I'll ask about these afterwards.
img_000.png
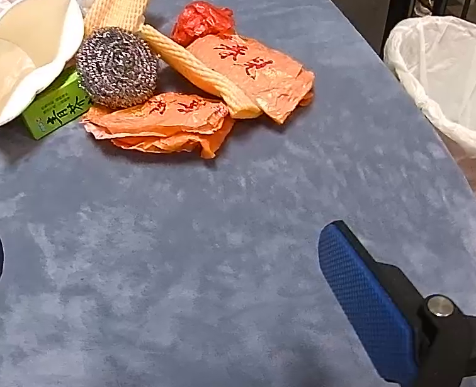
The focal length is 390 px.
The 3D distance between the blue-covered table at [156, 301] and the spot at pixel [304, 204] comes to 0.137 m.
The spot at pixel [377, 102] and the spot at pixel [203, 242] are 0.229 m apart.
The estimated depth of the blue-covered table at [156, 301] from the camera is 0.263 m.
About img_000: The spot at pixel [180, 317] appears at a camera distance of 0.258 m.
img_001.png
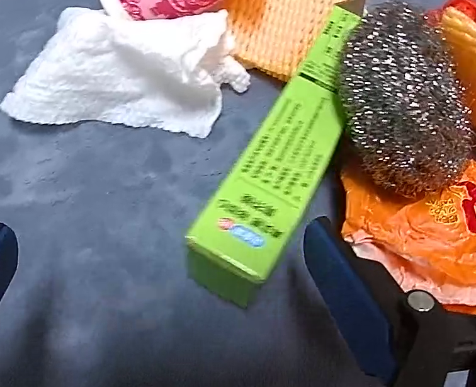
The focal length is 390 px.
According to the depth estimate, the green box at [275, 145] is 0.141 m from the camera.
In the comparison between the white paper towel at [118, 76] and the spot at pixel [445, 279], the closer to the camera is the spot at pixel [445, 279].
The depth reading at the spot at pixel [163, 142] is 0.188 m.
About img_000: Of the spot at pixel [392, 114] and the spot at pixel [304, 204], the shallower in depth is the spot at pixel [304, 204].
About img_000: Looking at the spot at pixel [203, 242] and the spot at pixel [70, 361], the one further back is the spot at pixel [203, 242].
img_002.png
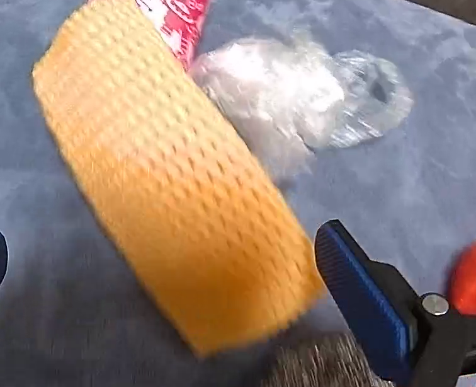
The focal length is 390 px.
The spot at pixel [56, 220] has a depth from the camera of 0.159 m.
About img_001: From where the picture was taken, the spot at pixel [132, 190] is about 0.174 m away.
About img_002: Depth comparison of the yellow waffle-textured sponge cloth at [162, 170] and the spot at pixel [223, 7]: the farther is the spot at pixel [223, 7].
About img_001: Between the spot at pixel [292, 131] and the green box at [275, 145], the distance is 0.010 m.
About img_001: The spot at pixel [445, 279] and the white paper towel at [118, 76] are 0.169 m apart.
